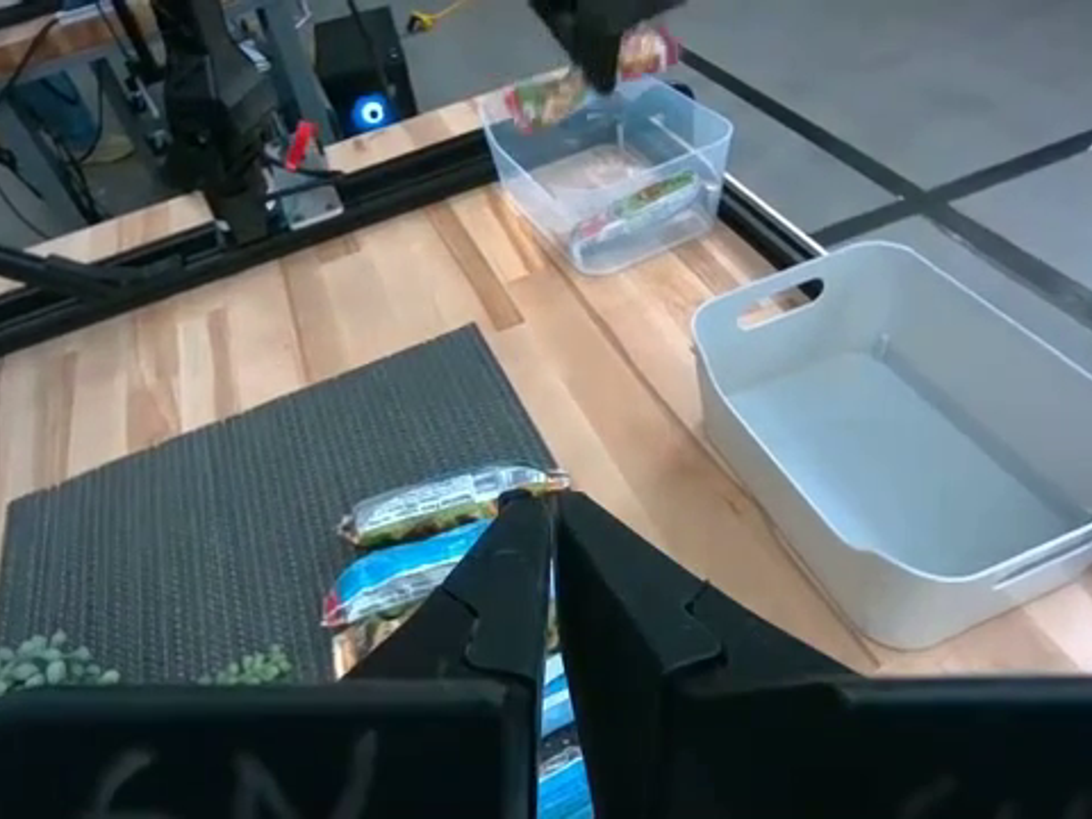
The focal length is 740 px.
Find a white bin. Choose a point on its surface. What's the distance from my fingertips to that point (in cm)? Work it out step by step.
Where the fingertips would meet: at (561, 528), depth: about 10.9 cm
White bin: at (947, 465), depth: about 40.5 cm
Forward = object depth - fingertip depth = 40.5 - 10.9 = 29.6 cm
Right of the fingertips: about 24.2 cm
Down from the fingertips: about 1.6 cm
Straight-line distance = sqrt(forward^2 + right^2 + down^2) = sqrt(29.6^2 + 24.2^2 + 1.6^2) = 38.3 cm
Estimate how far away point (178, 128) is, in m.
0.582
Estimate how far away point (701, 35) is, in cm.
285.2
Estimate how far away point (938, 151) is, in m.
2.058
